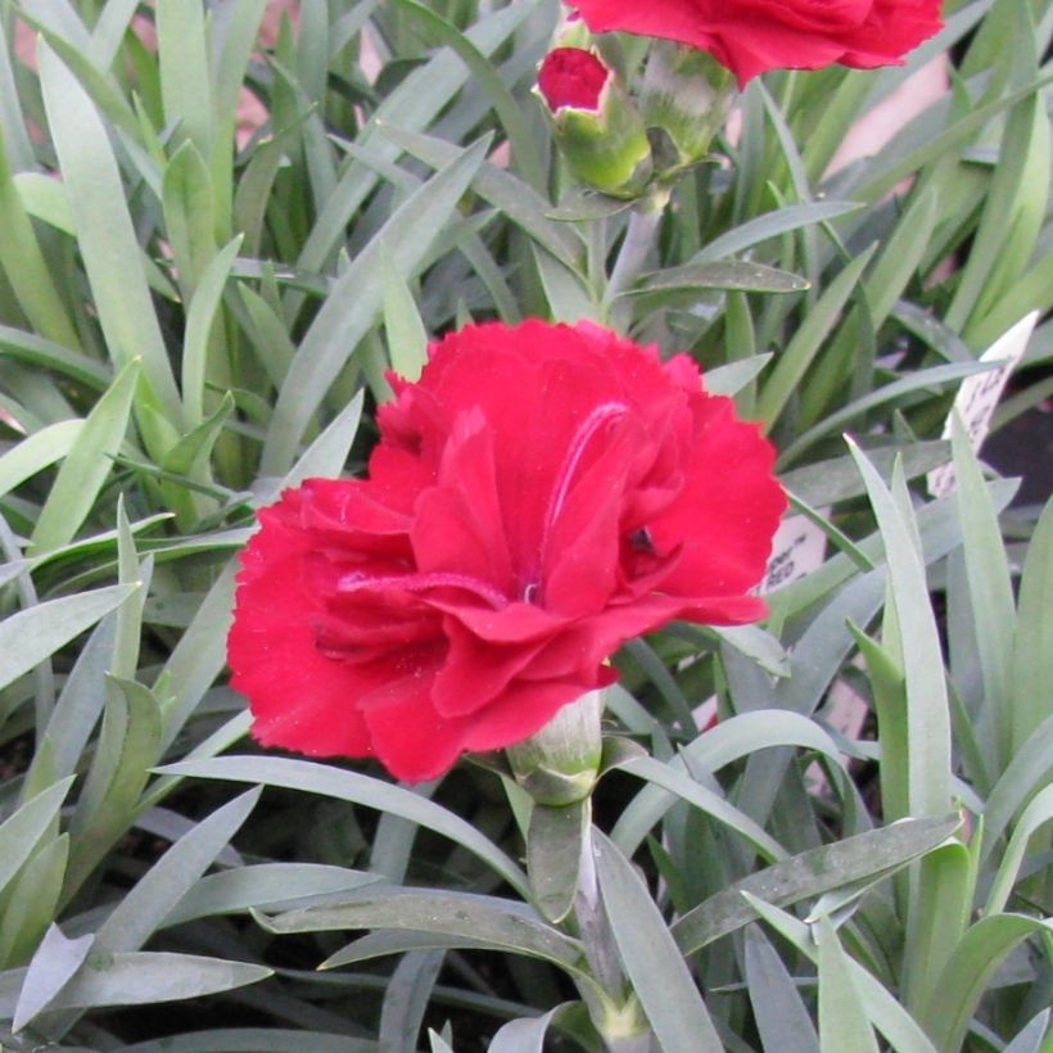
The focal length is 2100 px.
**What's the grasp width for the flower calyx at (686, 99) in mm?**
11 millimeters.

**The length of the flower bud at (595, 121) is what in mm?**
19 millimeters.

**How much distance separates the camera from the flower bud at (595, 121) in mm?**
240 millimeters.

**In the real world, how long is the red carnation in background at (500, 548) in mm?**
47 millimeters.

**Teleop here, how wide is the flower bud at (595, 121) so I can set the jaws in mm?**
10 millimeters.

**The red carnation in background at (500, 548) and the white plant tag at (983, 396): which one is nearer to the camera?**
The red carnation in background.

